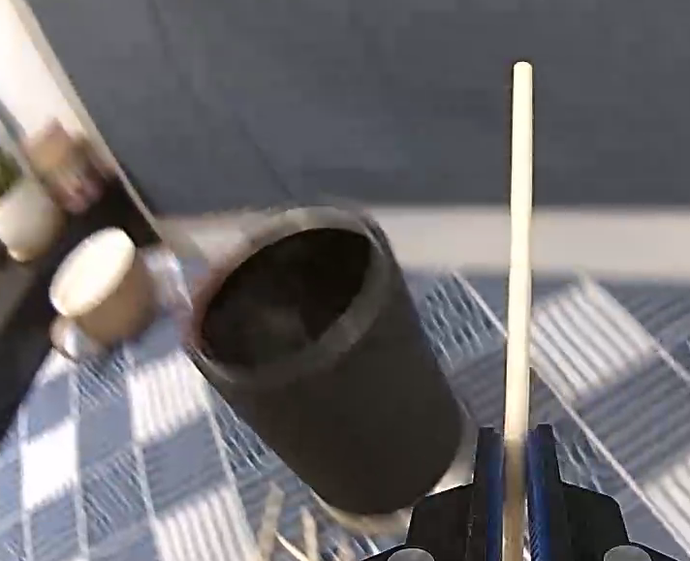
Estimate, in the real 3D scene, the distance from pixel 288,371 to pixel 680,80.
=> 0.304 m
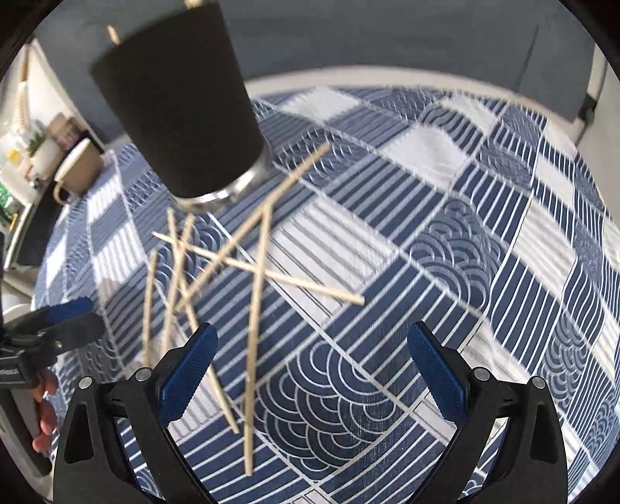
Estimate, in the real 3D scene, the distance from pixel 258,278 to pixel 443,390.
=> 0.127 m
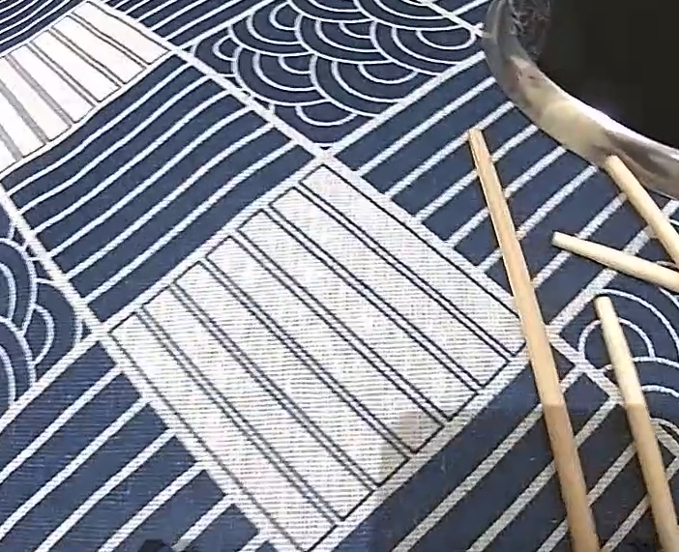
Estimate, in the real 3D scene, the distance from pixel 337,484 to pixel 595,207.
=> 0.101 m
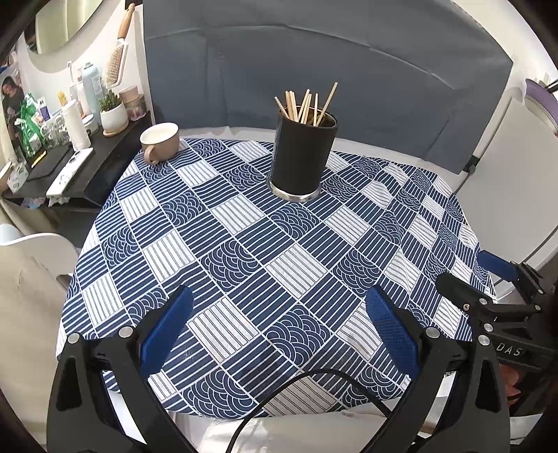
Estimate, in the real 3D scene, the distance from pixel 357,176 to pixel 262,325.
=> 0.423 m
